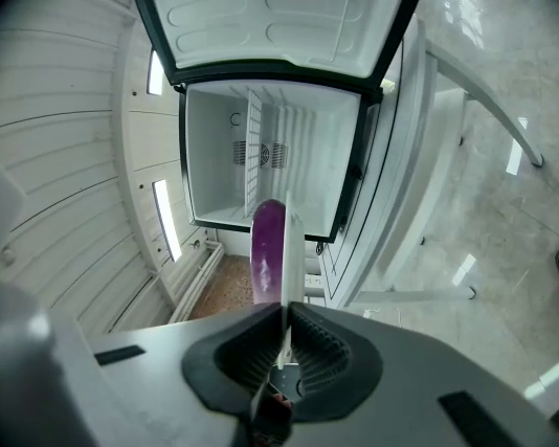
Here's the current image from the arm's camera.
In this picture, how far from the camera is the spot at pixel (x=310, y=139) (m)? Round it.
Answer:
0.5m
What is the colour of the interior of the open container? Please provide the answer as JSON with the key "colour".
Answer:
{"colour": "white"}
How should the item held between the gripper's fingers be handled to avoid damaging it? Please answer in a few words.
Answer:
Grip gently, without squeezing hard.
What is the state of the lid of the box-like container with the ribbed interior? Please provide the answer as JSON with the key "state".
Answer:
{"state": "open"}
